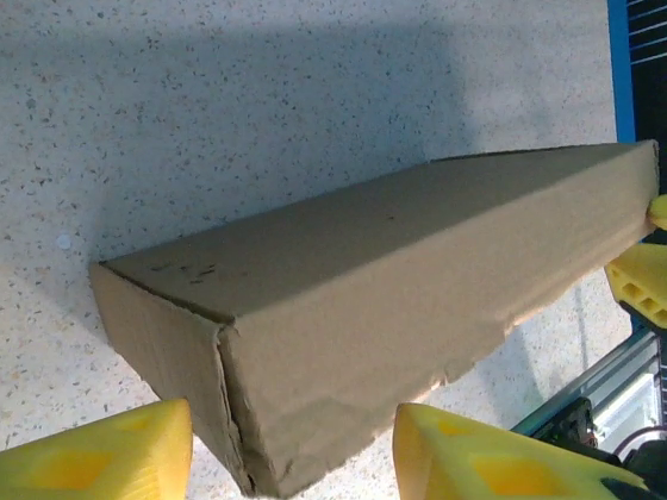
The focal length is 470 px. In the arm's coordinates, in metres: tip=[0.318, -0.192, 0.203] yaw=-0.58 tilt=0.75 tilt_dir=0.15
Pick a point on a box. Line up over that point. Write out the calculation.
Box: pixel (381, 281)
Spot straight below the gripper: (220, 387)
Gap right in the image ≈ 0.052 m
Gap up in the image ≈ 0.027 m
Image right, in the arm's axes = (cos(yaw), sin(yaw)) = (cos(-0.58), sin(-0.58)) = (0.836, -0.548)
Image up, in the arm's axes = (-sin(yaw), cos(yaw)) = (0.548, 0.836)
Move = gap right · image right + gap up · image up = 0.052 · (0.836, -0.548) + 0.027 · (0.548, 0.836) = (0.058, -0.006) m
Goal = tip + move = (0.318, -0.192) + (0.058, -0.006) = (0.376, -0.198) m
Distance to move = √(0.058² + (-0.006)²) = 0.058 m
Lined up to begin with (within 0.02 m)? 0.058 ≥ 0.02, so no
